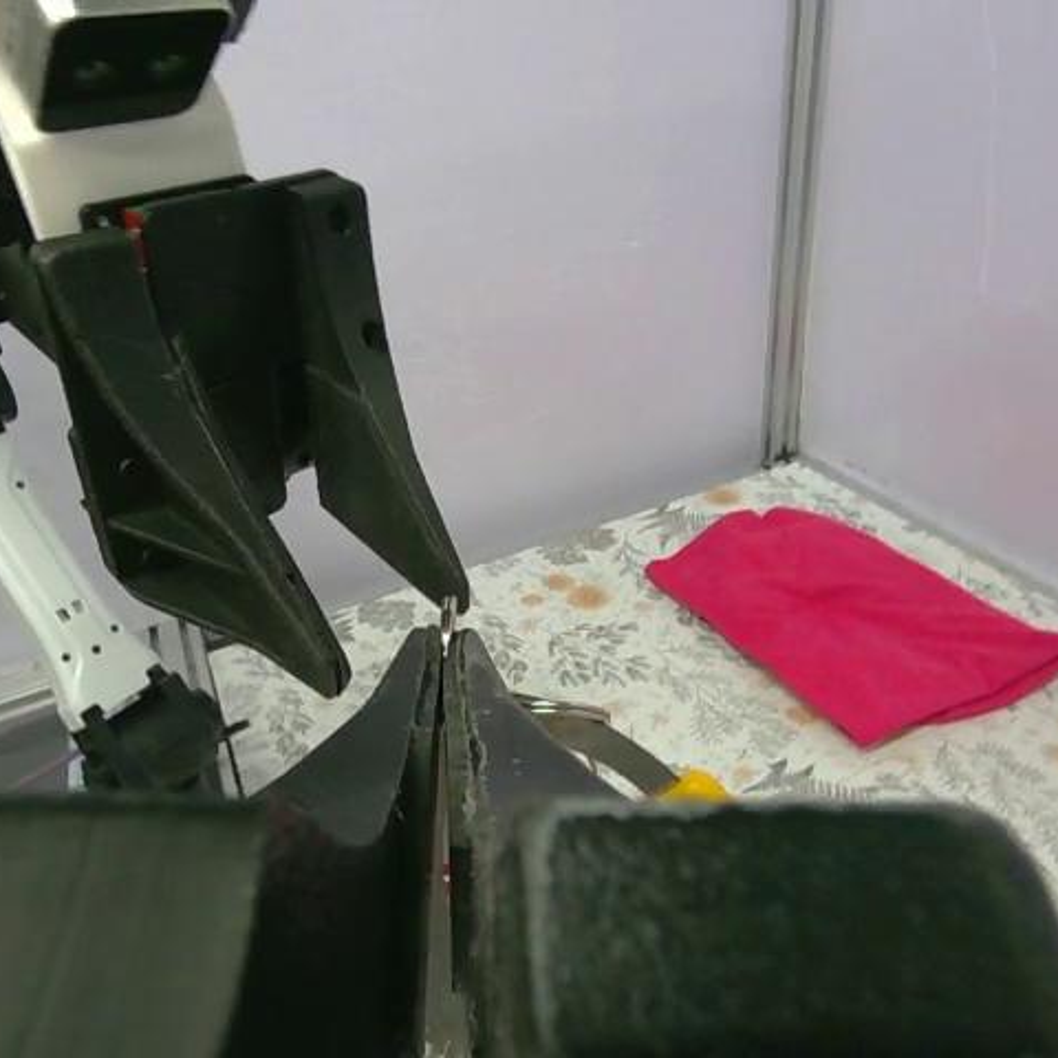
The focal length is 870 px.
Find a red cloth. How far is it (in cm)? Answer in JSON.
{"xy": [880, 644], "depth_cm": 70.2}
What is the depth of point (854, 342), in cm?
92.8
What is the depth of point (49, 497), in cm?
79.0
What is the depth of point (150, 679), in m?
0.56
